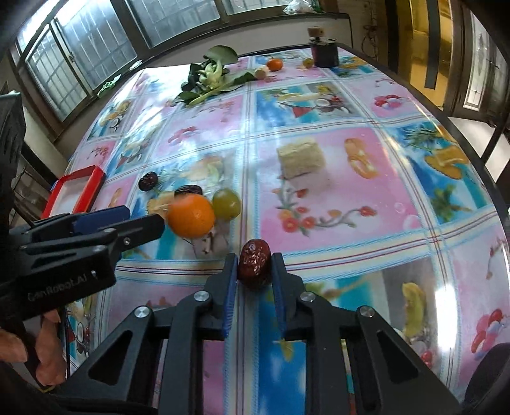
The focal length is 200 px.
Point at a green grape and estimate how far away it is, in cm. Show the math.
Location: (226, 203)
Edges: (222, 189), (231, 220)
Size in pixels = √((231 - 222)² + (220 - 189)²) = 32 px
True size ≈ 2.5 cm
Distance = focal length × true size / size in pixels = 200 × 2.5 / 32 = 15.6 cm
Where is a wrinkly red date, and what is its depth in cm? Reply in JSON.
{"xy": [254, 267], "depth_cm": 11.0}
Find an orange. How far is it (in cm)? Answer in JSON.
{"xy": [191, 215], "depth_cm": 12.8}
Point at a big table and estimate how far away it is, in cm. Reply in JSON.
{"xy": [367, 160], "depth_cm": 15.3}
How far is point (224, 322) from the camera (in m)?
0.067
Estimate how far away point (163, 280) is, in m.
0.143
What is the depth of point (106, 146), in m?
0.337
